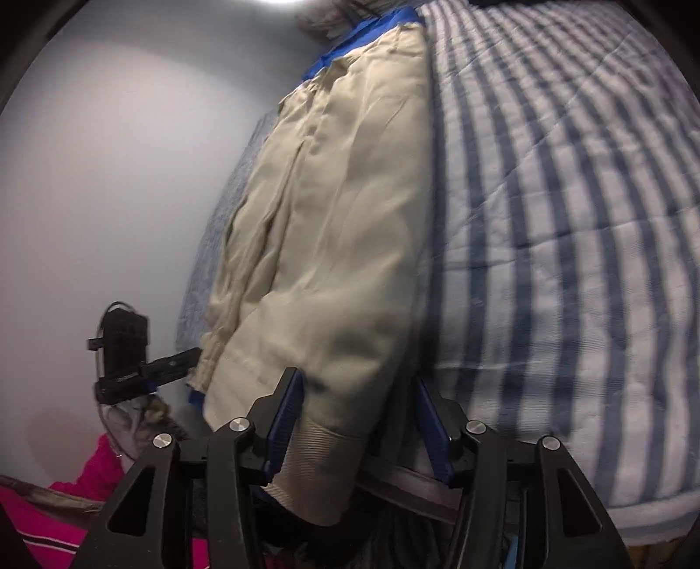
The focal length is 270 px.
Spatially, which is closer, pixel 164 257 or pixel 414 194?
pixel 414 194

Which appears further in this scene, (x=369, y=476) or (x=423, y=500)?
(x=369, y=476)

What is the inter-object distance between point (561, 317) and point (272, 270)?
0.19 meters

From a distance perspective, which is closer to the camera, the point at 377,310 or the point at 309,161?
the point at 377,310

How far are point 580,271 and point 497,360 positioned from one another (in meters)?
0.05

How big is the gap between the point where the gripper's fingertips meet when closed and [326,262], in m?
0.06

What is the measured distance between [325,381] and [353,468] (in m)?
0.04

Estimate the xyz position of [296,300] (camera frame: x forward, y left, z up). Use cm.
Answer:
(14.2, 2.8, 0.2)

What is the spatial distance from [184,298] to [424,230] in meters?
0.63

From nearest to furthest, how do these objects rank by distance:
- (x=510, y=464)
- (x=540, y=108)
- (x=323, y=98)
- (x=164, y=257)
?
1. (x=510, y=464)
2. (x=540, y=108)
3. (x=323, y=98)
4. (x=164, y=257)

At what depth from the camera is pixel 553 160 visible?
0.277 feet

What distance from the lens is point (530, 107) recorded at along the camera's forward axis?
9.5 centimetres

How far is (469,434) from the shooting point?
71mm

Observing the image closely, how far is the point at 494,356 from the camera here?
3.81 inches

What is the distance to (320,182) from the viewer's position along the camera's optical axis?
18.6cm

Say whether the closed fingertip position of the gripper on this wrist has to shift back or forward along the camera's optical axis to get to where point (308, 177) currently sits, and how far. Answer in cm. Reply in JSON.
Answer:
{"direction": "forward", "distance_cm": 6.8}

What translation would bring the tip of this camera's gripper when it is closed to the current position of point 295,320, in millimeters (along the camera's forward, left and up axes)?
(2, 27, 28)

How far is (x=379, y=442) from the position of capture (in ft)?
0.40

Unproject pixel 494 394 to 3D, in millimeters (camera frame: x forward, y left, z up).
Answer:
(93, -58, -37)

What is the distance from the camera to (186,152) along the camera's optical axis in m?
0.54

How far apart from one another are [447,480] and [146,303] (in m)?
0.67

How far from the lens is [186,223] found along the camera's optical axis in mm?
567

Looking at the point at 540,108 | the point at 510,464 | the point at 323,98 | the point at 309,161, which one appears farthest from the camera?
the point at 323,98

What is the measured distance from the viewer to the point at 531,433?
0.08 m

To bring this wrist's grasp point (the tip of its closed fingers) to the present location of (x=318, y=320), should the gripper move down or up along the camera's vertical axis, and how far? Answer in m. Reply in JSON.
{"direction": "up", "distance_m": 0.029}

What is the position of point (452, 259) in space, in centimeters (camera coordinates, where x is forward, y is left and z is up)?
(11.8, -4.8, 2.0)

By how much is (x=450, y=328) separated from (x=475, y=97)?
0.15m
